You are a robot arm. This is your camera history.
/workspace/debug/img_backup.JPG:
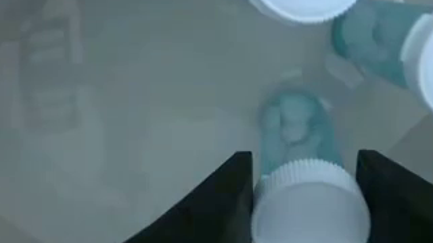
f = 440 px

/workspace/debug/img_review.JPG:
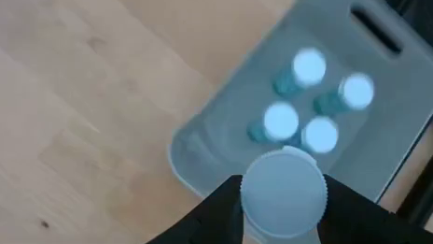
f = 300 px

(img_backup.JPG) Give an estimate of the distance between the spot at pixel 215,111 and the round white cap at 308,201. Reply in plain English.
I get 6.8 centimeters.

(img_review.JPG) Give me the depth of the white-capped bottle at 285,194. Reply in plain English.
Its depth is about 8.6 centimeters.

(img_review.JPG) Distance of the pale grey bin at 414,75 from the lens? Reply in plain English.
Maybe 23.6 centimeters.

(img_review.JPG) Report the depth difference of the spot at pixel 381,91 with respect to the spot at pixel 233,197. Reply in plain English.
About 19.2 centimeters.

